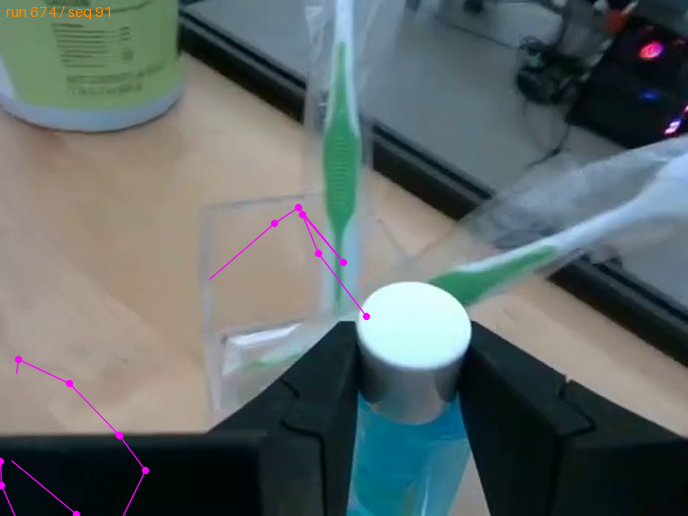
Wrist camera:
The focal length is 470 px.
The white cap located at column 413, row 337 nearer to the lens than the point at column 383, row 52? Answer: yes
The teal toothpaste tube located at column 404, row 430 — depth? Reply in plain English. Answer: It's about 0.3 feet away.
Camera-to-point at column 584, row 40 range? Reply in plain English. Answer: I'd say 7.6 feet.
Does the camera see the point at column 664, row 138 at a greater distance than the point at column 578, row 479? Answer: yes
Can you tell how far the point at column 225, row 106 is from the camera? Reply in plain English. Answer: Its depth is about 1.0 feet.
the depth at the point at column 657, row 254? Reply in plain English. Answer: Roughly 5.3 feet from the viewpoint.
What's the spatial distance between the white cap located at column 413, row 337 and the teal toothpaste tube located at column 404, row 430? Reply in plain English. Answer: Approximately 0.1 feet.
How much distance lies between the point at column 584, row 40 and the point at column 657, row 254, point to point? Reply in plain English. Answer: Estimated: 4.3 feet.
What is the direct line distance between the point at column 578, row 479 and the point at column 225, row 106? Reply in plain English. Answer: Best guess: 1.0 feet.
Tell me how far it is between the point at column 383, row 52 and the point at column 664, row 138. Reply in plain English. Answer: Looks like 4.2 feet.
